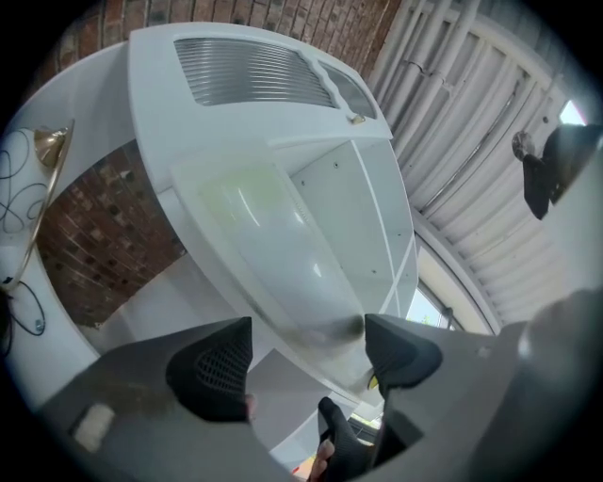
(1) Can you tell how far pixel (400, 183) is from the camera, in inches? A rough figure will do.
Solution: 18 inches
(2) Check whether the distance from the camera to pixel (396, 209) exceeds 28 inches. Write 1 for yes and 0 for no.
Solution: 0
(3) what depth is pixel (255, 114) at
Use inches. A rough figure will do.
Solution: 4 inches
(4) What is the distance between the camera and pixel (277, 122), in inches? A rough figure will do.
Solution: 5 inches
(5) the camera and pixel (338, 205) less than 30 inches apart? Write 1 for yes and 0 for no.
Solution: 1
(6) I want to know how far pixel (257, 128) is from pixel (396, 209). Use inches. A rough figure will do.
Solution: 23 inches
(7) Looking at this photo, is pixel (360, 198) or pixel (257, 128) farther from where the picture was taken?
Solution: pixel (360, 198)
